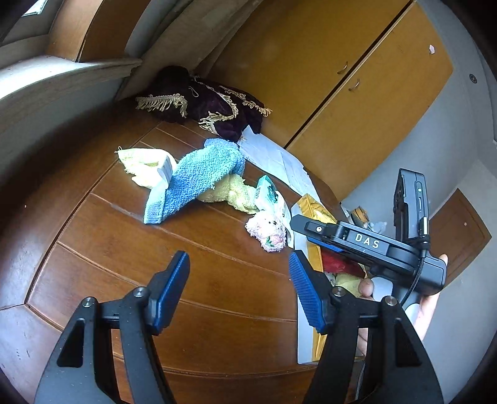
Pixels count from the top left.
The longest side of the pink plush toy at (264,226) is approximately 2 inches.
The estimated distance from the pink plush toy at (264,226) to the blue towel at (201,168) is 4 inches.
